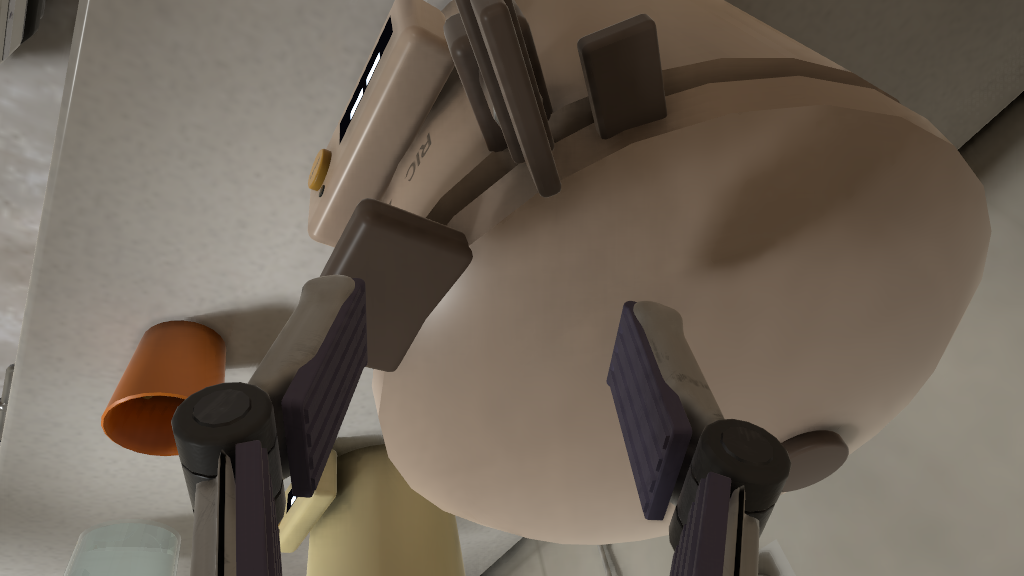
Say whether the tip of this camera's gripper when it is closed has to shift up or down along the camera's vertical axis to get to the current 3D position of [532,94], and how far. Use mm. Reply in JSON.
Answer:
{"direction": "up", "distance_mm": 58}

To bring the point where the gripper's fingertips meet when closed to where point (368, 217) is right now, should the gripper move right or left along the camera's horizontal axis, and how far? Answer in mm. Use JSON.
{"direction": "left", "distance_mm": 34}

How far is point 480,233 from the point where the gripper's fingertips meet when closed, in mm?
52

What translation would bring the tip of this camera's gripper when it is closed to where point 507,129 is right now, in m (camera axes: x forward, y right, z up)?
(0.016, 0.004, 0.057)

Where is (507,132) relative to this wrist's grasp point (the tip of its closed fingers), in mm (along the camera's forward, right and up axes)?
(17, 4, 56)

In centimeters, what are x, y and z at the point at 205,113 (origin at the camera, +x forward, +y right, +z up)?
(32.7, -17.0, 9.7)

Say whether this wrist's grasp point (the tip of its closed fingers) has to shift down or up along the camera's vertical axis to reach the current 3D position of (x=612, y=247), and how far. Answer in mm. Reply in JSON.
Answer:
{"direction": "up", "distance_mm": 28}

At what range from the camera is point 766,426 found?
0.783ft

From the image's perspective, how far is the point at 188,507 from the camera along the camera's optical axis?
577mm

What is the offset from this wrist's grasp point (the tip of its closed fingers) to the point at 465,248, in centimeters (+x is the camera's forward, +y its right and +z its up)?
(4.0, -0.9, 2.8)

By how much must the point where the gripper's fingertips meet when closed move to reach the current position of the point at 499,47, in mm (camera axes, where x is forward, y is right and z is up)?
(-17, 2, 64)

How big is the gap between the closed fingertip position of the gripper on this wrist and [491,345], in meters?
0.051

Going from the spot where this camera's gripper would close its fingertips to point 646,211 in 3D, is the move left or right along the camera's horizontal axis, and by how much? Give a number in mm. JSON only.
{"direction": "right", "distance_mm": 43}

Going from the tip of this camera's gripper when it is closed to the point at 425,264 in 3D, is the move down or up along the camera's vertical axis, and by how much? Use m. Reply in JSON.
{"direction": "up", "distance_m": 0.023}

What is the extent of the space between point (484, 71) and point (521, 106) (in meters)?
0.019

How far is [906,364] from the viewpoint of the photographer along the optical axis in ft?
0.771

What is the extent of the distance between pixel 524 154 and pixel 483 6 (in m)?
0.038

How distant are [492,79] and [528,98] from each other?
0.019 m

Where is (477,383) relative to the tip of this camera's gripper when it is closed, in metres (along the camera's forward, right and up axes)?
(0.058, -0.006, -0.015)

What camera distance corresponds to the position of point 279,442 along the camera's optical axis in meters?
0.110
